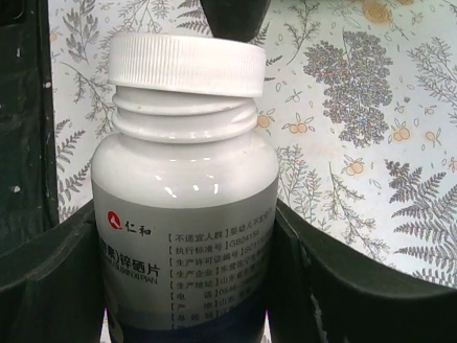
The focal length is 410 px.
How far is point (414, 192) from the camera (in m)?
0.361
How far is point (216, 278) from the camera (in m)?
0.099
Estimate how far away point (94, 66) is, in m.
0.415
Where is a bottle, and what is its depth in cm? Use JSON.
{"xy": [185, 175], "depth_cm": 9.2}
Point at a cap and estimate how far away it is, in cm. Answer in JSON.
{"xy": [192, 65], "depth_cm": 8.6}
